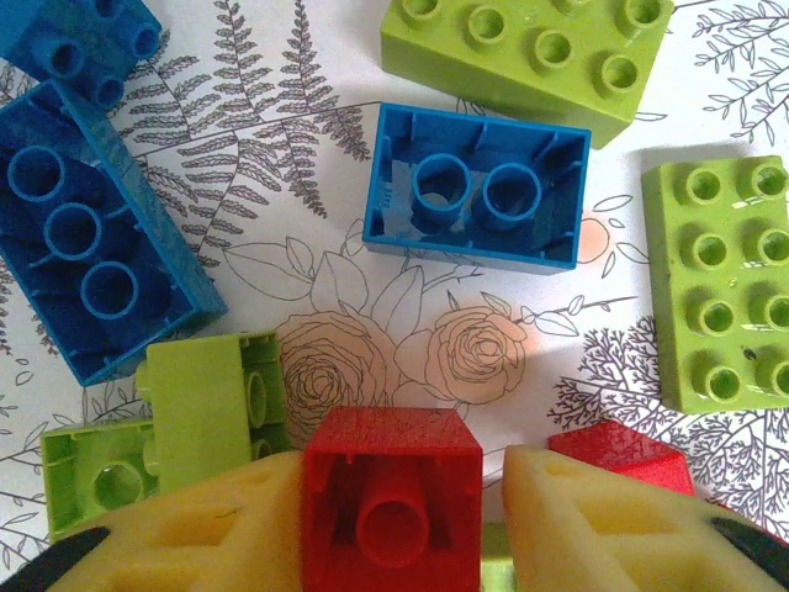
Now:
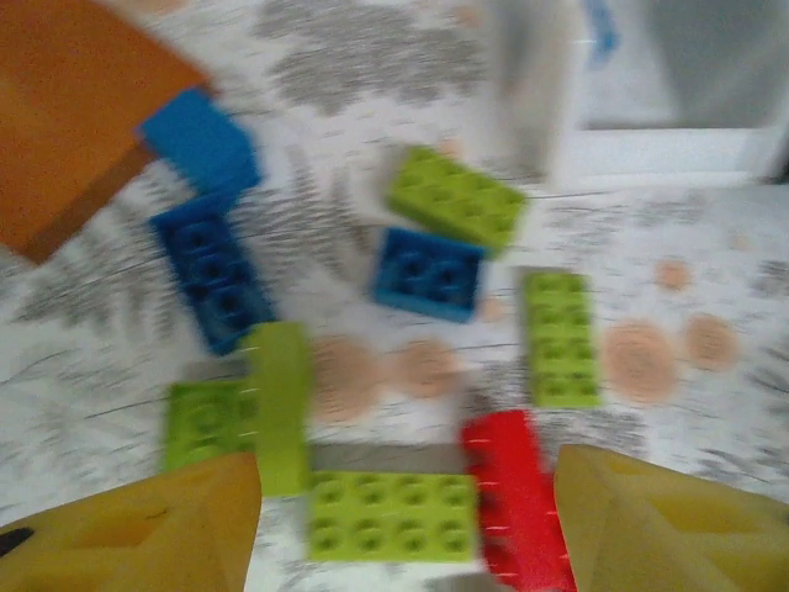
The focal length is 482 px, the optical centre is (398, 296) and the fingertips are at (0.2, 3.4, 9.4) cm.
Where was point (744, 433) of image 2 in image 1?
out of view
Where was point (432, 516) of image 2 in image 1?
out of view
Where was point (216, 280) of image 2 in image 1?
[89, 250]
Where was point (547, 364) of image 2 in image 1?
[703, 337]
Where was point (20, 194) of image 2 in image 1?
out of view
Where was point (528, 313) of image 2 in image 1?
[665, 244]
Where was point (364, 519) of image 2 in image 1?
out of view
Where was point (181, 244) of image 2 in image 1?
[23, 184]
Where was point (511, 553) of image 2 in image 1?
out of view
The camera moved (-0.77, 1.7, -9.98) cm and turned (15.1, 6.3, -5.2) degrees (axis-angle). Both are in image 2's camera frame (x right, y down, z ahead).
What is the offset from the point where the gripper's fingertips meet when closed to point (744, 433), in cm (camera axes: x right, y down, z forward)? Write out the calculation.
In image 1: out of view, so can't triangulate
Depth ≈ 22.9 cm
Right of the camera ≈ 16.6 cm
Down from the camera ≈ 6.6 cm
Offset = (right, down, depth) - fingertips = (16.6, 6.6, 22.9) - (0.2, 3.4, 9.4) = (16.4, 3.2, 13.5) cm
Between the fingers? no
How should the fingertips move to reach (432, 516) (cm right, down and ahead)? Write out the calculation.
In image 1: out of view, so can't triangulate
Depth ≈ 18.2 cm
Right of the camera = (x - centre x) × depth / focal length = (432 - 398) × 18.2 / 482 = 1.3 cm
Down from the camera = (y - centre y) × depth / focal length = (516 - 296) × 18.2 / 482 = 8.3 cm
Offset = (right, down, depth) - fingertips = (1.3, 8.3, 18.2) - (0.2, 3.4, 9.4) = (1.1, 4.9, 8.8) cm
Between the fingers? no
